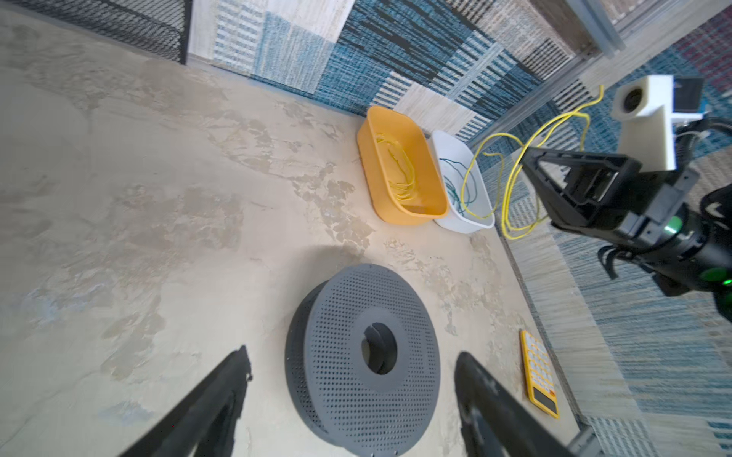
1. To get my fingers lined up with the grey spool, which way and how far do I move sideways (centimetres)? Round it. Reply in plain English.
Approximately 1 cm left.
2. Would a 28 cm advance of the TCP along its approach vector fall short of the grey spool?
no
